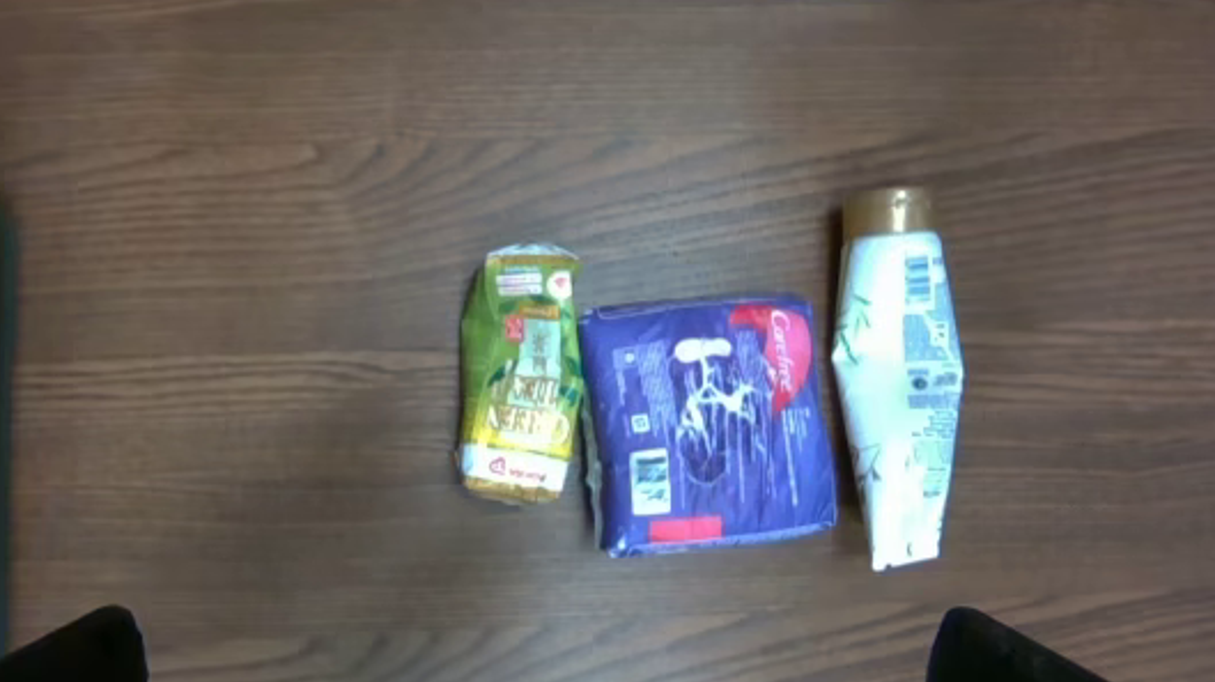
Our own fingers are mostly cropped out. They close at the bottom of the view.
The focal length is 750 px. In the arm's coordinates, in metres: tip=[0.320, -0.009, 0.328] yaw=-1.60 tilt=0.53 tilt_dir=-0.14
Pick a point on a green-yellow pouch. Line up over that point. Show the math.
Green-yellow pouch: at (520, 373)
Where the gripper would land: (483, 489)
Offset right in the picture: about 0.018 m
Offset up in the picture: about 0.062 m
Picture right, in the arm's axes = (cos(yaw), sin(yaw)) = (cos(-1.60), sin(-1.60)) = (-0.029, -1.000)
Picture up, in the arm's axes = (-sin(yaw), cos(yaw)) = (1.000, -0.029)
Move = offset right * picture right + offset up * picture up = 0.018 * (-0.029, -1.000) + 0.062 * (1.000, -0.029) = (0.061, -0.020) m
Target = tip + move = (0.320, -0.009) + (0.061, -0.020) = (0.381, -0.029) m
Length of the move = sqrt(0.061^2 + (-0.020)^2) = 0.064 m
Lined up before the move (within 0.02 m)? 0.064 >= 0.02, so no
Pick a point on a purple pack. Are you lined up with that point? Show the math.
Purple pack: at (717, 421)
Where the gripper would land: (483, 489)
Offset right in the picture: about 0.117 m
Offset up in the picture: about 0.035 m
Picture right, in the arm's axes = (cos(yaw), sin(yaw)) = (cos(-1.60), sin(-1.60)) = (-0.029, -1.000)
Picture up, in the arm's axes = (-sin(yaw), cos(yaw)) = (1.000, -0.029)
Move = offset right * picture right + offset up * picture up = 0.117 * (-0.029, -1.000) + 0.035 * (1.000, -0.029) = (0.032, -0.118) m
Target = tip + move = (0.320, -0.009) + (0.032, -0.118) = (0.352, -0.127) m
Length of the move = sqrt(0.032^2 + (-0.118)^2) = 0.122 m
Lined up (within 0.02 m)? 0.122 >= 0.02, so no
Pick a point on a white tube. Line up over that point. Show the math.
White tube: at (896, 384)
Where the gripper would land: (483, 489)
Offset right in the picture: about 0.227 m
Offset up in the picture: about 0.058 m
Picture right, in the arm's axes = (cos(yaw), sin(yaw)) = (cos(-1.60), sin(-1.60)) = (-0.029, -1.000)
Picture up, in the arm's axes = (-sin(yaw), cos(yaw)) = (1.000, -0.029)
Move = offset right * picture right + offset up * picture up = 0.227 * (-0.029, -1.000) + 0.058 * (1.000, -0.029) = (0.051, -0.229) m
Target = tip + move = (0.320, -0.009) + (0.051, -0.229) = (0.371, -0.238) m
Length of the move = sqrt(0.051^2 + (-0.229)^2) = 0.235 m
Lined up before the move (within 0.02 m)? 0.235 >= 0.02, so no
